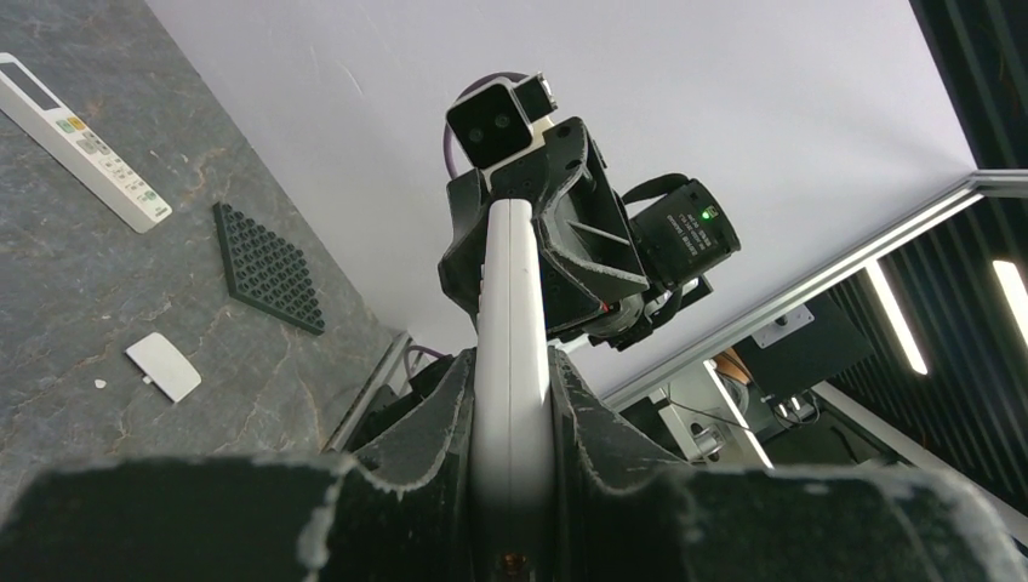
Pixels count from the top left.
**I'm wondering how far the black studded plate seen at 269,267 is from the longer slim white remote seen at 79,140.**
20.3 cm.

**What is the depth value of the black studded plate seen at 269,267?**
56.8 cm.

**Tell me the distance from the camera to the longer slim white remote seen at 79,140.**
39.9 cm.

**Actual length of the small white cover seen at 163,366, please.**
4.8 cm.

